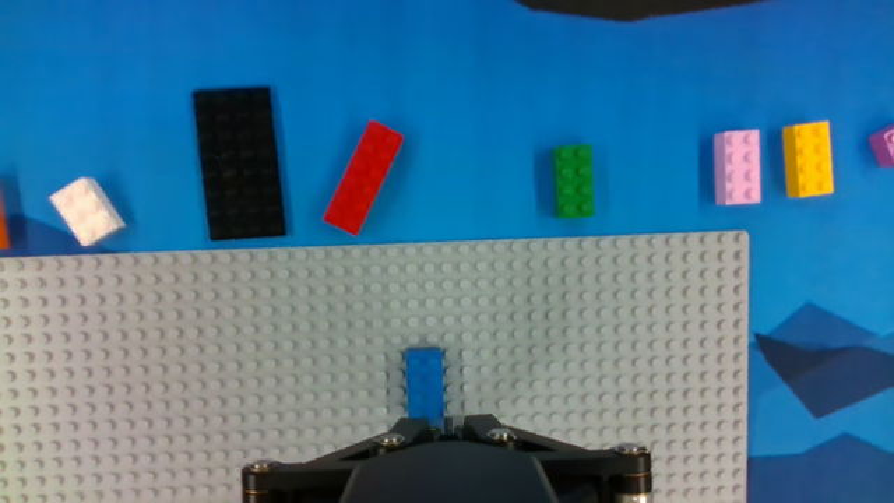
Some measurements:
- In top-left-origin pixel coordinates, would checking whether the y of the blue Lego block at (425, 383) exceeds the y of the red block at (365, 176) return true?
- Yes
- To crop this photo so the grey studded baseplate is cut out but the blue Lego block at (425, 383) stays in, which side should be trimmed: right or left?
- Left
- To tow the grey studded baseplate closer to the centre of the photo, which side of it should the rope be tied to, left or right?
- Right
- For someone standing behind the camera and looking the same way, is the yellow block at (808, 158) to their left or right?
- Right
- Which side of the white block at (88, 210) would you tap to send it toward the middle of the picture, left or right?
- Left
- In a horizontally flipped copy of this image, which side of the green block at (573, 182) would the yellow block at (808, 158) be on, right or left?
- Left
